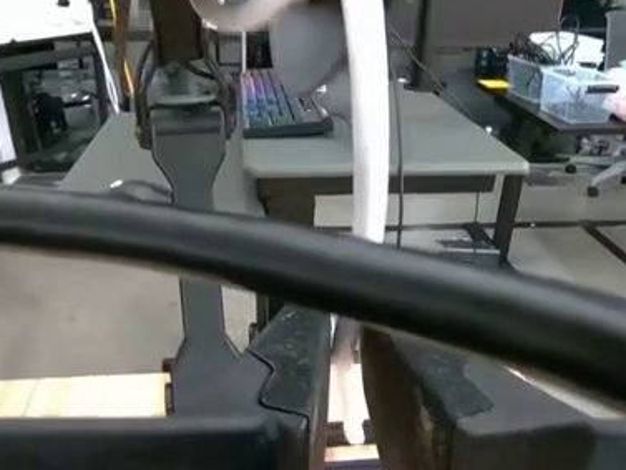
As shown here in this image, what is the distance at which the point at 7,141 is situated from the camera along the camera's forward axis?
2.859 m

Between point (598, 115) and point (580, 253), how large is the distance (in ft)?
3.105

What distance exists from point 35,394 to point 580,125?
1.883m

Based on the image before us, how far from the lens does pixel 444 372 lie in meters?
0.069

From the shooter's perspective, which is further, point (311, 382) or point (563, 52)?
point (563, 52)

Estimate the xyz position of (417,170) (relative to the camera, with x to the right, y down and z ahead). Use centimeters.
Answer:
(16.2, -10.1, 83.6)

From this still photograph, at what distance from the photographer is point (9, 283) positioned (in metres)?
2.197

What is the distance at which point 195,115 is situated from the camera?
1.608 ft

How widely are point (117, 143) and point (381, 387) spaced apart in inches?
43.93

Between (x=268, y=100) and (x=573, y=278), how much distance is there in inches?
77.01

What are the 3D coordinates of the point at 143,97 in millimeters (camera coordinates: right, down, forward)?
(-156, -127, 483)

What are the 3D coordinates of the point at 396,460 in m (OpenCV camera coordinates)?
(0.012, 0.034, 0.082)

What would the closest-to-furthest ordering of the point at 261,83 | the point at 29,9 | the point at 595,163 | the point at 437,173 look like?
the point at 437,173 → the point at 261,83 → the point at 29,9 → the point at 595,163

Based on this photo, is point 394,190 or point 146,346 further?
point 146,346

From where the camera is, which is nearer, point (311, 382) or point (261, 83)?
point (311, 382)

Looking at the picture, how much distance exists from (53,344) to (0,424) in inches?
81.95

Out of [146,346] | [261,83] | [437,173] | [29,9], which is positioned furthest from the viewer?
[29,9]

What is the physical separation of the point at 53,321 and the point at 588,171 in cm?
327.1

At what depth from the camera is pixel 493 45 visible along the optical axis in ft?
9.703

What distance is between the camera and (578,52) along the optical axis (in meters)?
2.110

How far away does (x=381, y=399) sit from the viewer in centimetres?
8.9

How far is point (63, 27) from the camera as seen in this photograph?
2611 millimetres

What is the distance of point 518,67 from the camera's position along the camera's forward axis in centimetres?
219.1
